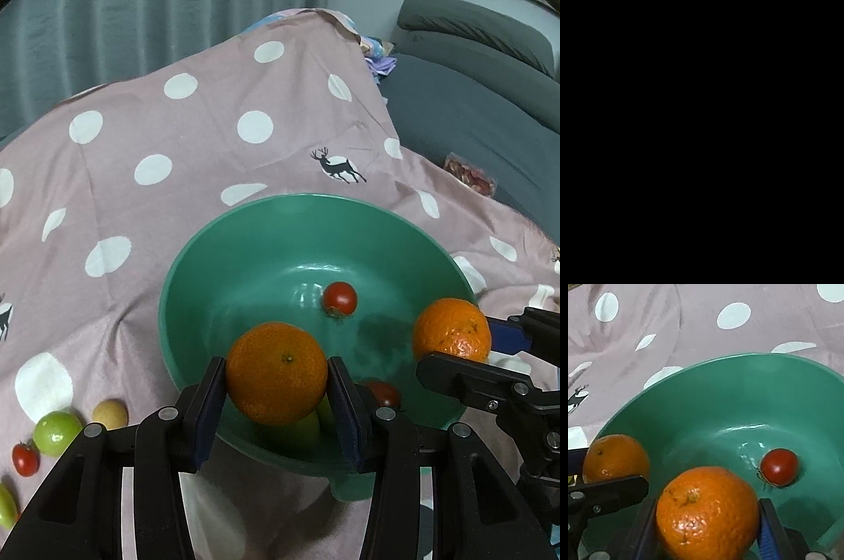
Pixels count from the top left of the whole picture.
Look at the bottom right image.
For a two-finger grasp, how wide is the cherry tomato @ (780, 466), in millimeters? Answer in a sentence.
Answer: Width-wise, the cherry tomato @ (780, 466) comes in at 32 mm.
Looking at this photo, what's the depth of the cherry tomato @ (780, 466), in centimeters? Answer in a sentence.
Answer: The camera sees the cherry tomato @ (780, 466) at a depth of 20.9 cm.
